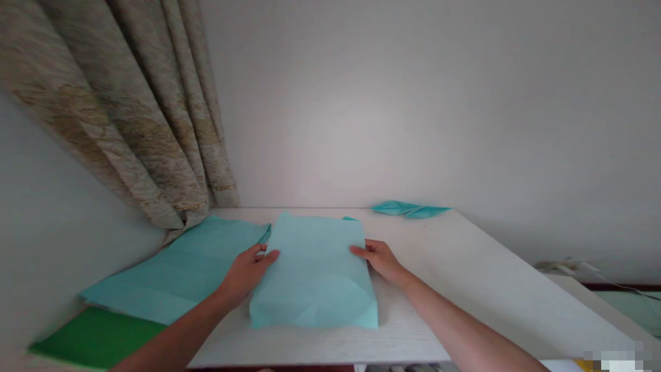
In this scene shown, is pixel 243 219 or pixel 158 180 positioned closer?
pixel 158 180

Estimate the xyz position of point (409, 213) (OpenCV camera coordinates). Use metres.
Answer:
(0.277, 0.129, 0.615)

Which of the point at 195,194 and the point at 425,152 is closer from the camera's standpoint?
the point at 195,194

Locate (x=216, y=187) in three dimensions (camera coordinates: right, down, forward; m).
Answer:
(-0.363, 0.008, 0.539)

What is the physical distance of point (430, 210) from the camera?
0.629 m

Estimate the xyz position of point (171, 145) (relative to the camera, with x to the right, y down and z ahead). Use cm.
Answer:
(-29.8, -10.0, 31.2)

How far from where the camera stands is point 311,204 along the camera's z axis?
24.31 inches

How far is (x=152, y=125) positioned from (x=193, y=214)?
1.002ft

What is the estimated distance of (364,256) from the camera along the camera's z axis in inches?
14.27

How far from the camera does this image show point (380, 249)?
368 mm

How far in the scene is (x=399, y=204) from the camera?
639 mm

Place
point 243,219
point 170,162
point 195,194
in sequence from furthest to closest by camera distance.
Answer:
1. point 243,219
2. point 195,194
3. point 170,162

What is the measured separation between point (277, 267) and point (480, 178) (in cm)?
83.4

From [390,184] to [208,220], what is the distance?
0.639 m

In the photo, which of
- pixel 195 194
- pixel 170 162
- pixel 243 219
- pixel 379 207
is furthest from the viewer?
pixel 379 207

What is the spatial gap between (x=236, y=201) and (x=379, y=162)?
535mm

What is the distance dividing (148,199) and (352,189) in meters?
0.524

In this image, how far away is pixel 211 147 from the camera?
42.8 cm

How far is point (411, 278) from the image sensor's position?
32.7 cm

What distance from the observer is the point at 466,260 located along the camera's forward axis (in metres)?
0.430

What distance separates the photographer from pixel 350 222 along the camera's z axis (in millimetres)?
439

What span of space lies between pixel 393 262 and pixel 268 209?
448mm

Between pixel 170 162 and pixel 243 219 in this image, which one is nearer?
pixel 170 162
